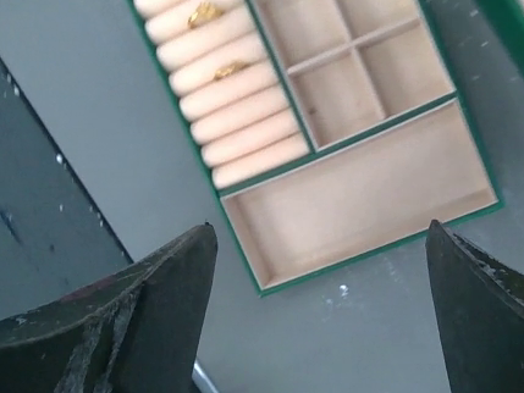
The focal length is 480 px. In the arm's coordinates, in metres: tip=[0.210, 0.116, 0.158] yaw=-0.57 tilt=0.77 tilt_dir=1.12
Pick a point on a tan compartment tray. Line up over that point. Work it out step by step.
Tan compartment tray: pixel (357, 193)
Going straight down, the gripper lands at: (351, 179)
Offset right in the image: about 0.004 m
Offset up in the image: about -0.009 m
Image right, in the arm's axes = (cos(yaw), sin(yaw)) = (cos(-0.57), sin(-0.57)) = (0.842, -0.540)
Image up, in the arm's axes = (-sin(yaw), cos(yaw)) = (0.540, 0.842)
Move = offset right * image right + offset up * image up = 0.004 * (0.842, -0.540) + (-0.009) * (0.540, 0.842) = (-0.001, -0.010) m
Goal = tip + move = (0.210, 0.116) + (-0.001, -0.010) = (0.209, 0.106) m
Distance to move = sqrt((-0.001)^2 + (-0.010)^2) = 0.010 m
Lined up already (within 0.02 m)? 0.010 < 0.02, so yes
